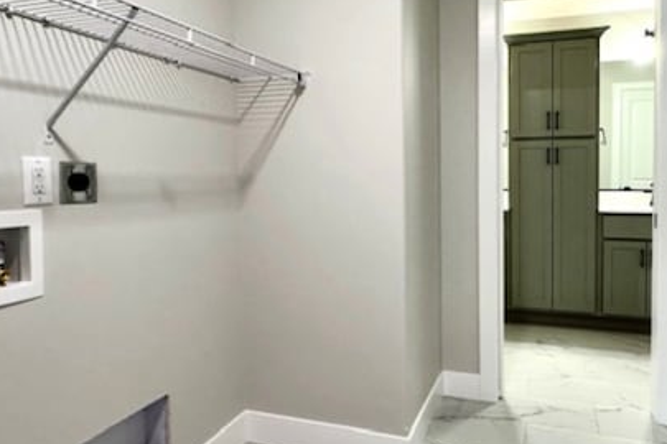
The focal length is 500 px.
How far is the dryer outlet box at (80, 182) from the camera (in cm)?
137.1
